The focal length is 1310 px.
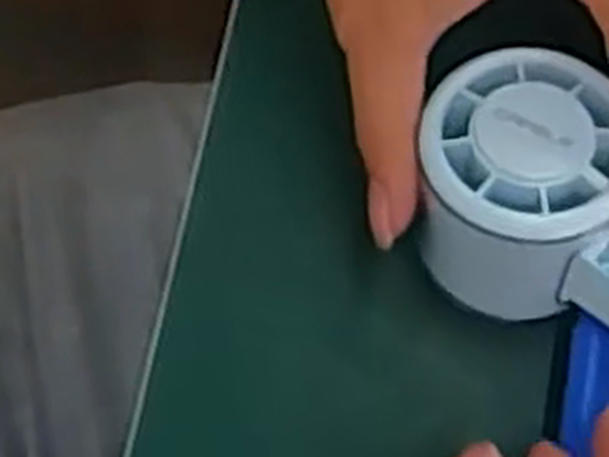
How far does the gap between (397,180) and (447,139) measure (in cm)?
1.8

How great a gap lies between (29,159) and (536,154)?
0.290 metres

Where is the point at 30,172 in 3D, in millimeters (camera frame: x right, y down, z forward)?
(-115, -24, 554)

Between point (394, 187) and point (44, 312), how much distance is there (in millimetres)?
216

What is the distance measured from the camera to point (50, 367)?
0.524 metres

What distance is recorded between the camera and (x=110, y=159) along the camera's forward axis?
1.807 feet

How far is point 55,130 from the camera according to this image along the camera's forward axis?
22.56 inches

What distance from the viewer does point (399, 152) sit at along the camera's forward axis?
0.343 m

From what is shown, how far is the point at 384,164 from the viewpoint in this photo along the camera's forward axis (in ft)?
1.134

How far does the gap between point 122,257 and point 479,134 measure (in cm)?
22.2

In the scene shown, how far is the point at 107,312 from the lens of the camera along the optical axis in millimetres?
521

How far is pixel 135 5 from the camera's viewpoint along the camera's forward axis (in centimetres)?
112.6

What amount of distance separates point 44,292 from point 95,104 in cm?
10.9

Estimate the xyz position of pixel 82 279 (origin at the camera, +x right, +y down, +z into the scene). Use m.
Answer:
(-0.087, 0.019, 0.520)

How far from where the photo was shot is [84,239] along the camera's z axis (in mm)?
527

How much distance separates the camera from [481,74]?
0.342 meters

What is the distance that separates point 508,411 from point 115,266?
198 millimetres

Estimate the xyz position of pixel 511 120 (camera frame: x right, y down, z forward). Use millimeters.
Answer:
(53, -28, 334)
